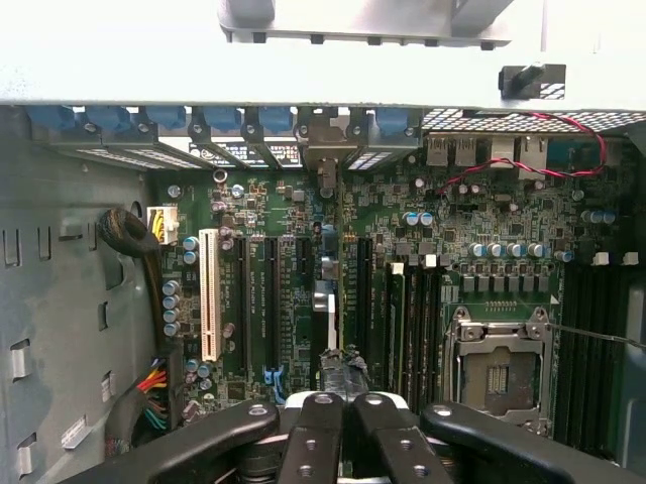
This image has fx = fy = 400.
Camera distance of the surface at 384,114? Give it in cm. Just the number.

14.1

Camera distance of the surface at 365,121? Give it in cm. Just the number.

15.3

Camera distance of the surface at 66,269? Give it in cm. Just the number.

17.6

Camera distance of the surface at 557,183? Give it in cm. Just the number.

26.6

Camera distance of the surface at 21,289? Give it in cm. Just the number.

14.9

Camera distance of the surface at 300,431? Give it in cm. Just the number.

8.8

